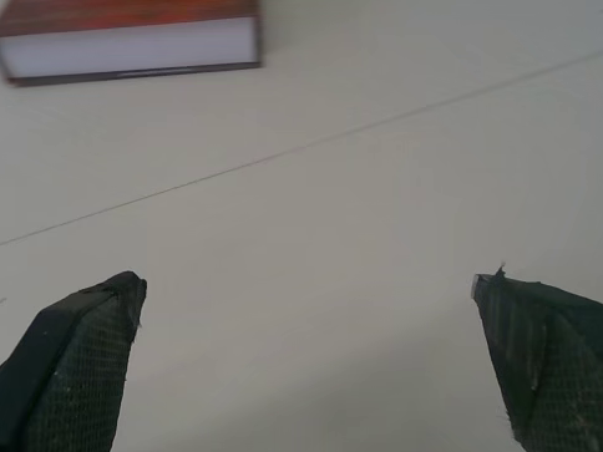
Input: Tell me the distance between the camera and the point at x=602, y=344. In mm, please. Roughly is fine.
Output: Approx. 69 millimeters.
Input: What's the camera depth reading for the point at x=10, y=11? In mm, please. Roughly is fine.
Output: Approx. 306 millimeters.
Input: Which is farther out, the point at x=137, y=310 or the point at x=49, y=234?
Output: The point at x=49, y=234.
